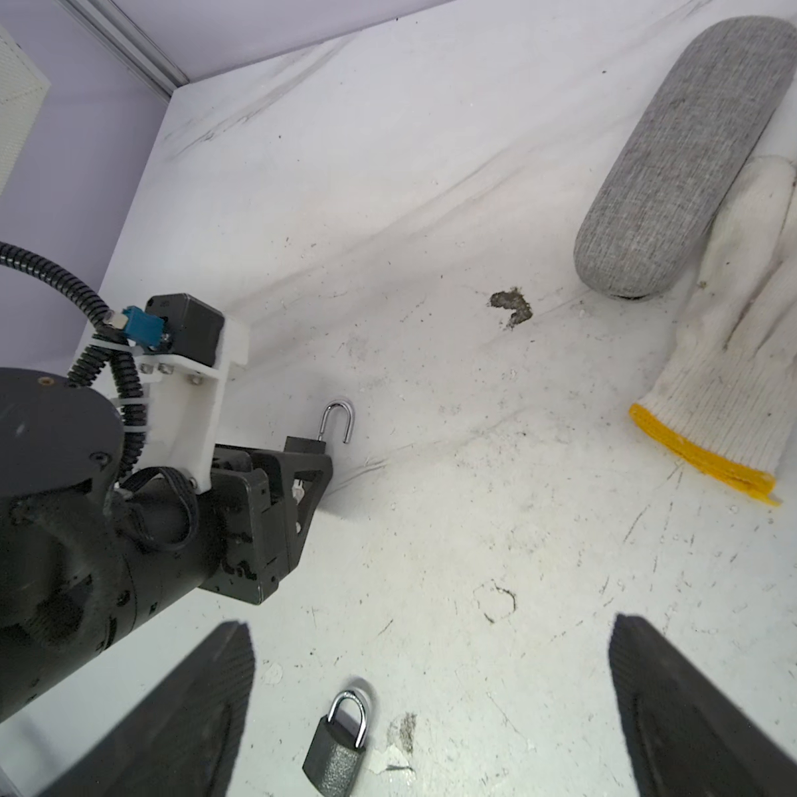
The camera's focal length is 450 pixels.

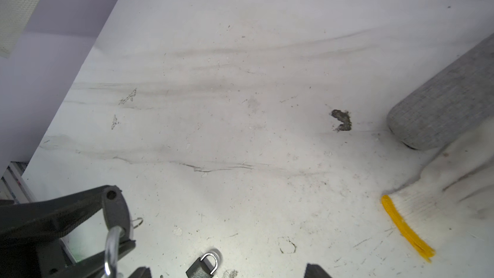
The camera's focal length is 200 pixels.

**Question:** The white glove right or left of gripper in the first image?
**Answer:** right

